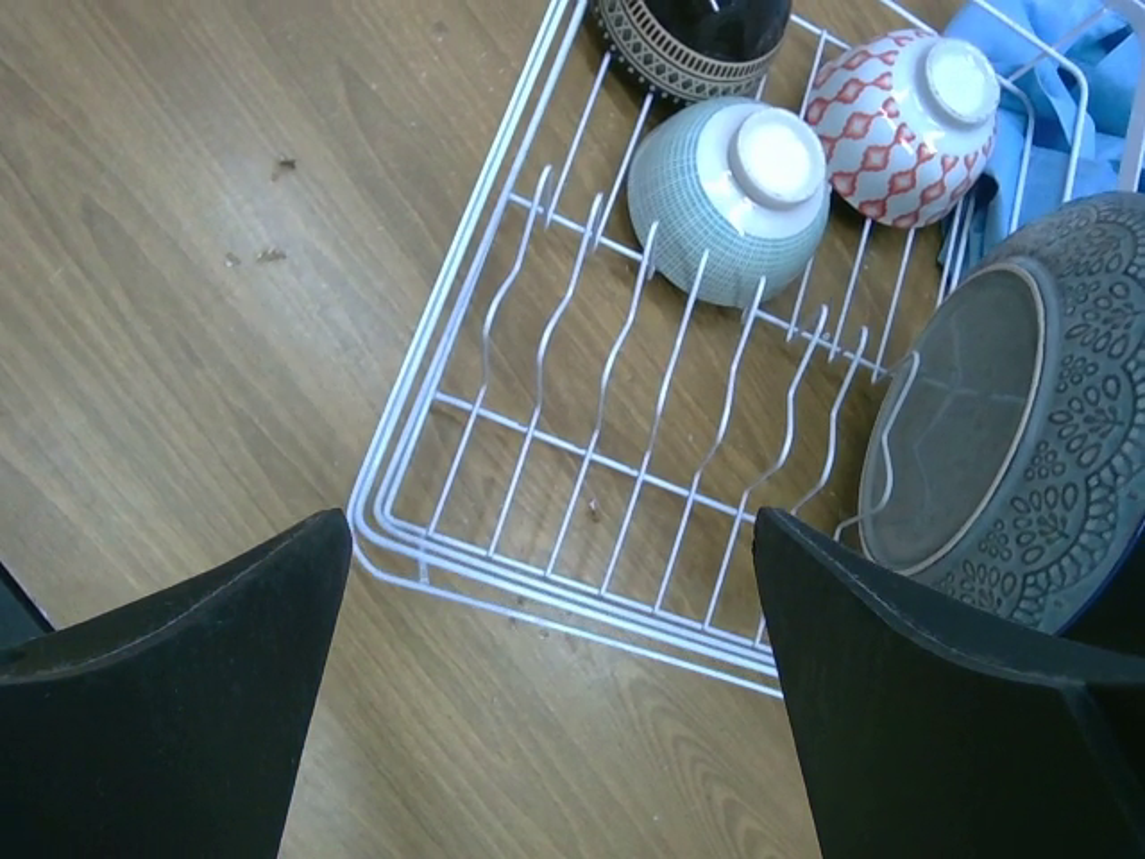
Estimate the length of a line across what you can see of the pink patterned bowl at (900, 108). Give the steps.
Physical size ~ 10.4 cm
Edges: (878, 39), (945, 213)
Size in pixels = sqrt((945 - 878)**2 + (213 - 39)**2) = 186 px
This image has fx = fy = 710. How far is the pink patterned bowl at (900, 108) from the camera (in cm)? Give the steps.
Depth = focal length * physical size / size in pixels = 710 * 10.4 / 186 = 39.7 cm
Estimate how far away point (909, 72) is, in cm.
37.4
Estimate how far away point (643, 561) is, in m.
0.37
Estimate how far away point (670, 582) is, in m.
0.38
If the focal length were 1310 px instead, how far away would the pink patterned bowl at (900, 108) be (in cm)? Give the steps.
Depth = focal length * physical size / size in pixels = 1310 * 10.4 / 186 = 73.2 cm
